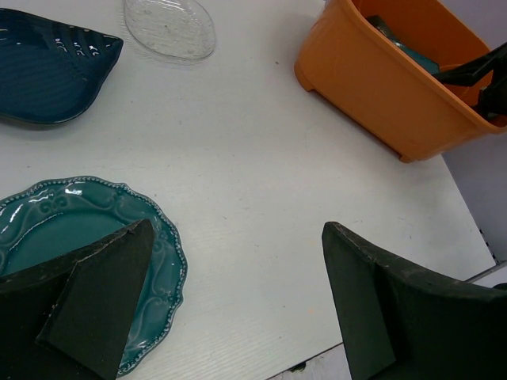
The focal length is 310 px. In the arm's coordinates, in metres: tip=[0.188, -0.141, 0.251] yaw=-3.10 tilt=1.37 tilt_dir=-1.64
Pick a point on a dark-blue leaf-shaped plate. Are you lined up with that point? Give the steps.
Dark-blue leaf-shaped plate: pixel (57, 65)
Going straight down, the gripper lands at: (145, 294)
Error right in the picture ≈ -0.146 m
Error up in the picture ≈ 0.250 m
Picture right, in the arm's axes = (cos(yaw), sin(yaw)) = (cos(-3.10), sin(-3.10)) = (-0.999, -0.042)
Picture up, in the arm's axes = (-sin(yaw), cos(yaw)) = (0.042, -0.999)
Move = error right * picture right + error up * picture up = -0.146 * (-0.999, -0.042) + 0.250 * (0.042, -0.999) = (0.156, -0.244) m
Goal = tip + move = (0.188, -0.141) + (0.156, -0.244) = (0.344, -0.385) m
Length of the move = sqrt(0.156^2 + (-0.244)^2) = 0.290 m
Lined up (within 0.02 m)? 0.290 >= 0.02, so no
